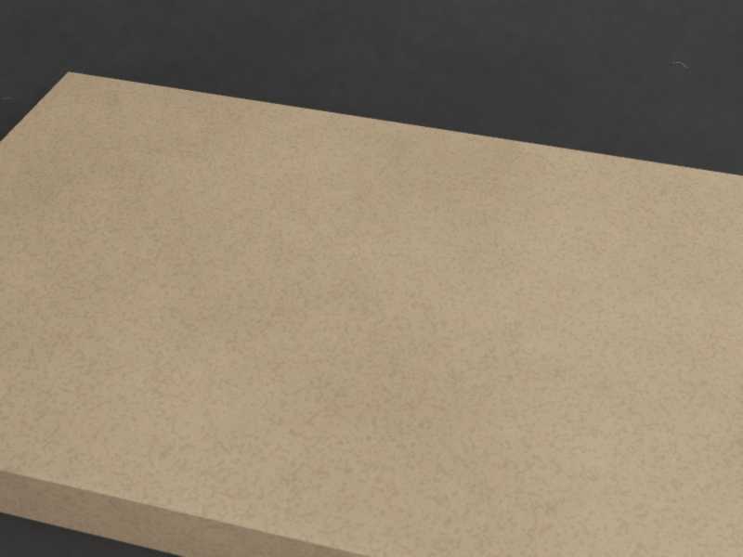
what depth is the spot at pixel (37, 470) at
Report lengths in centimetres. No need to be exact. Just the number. 16
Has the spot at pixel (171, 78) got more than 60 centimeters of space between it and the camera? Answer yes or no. No.
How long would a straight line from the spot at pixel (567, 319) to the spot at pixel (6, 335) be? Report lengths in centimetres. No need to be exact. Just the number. 13
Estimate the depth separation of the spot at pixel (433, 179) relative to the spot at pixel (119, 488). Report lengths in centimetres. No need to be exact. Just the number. 7
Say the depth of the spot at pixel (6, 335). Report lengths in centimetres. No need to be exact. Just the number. 19
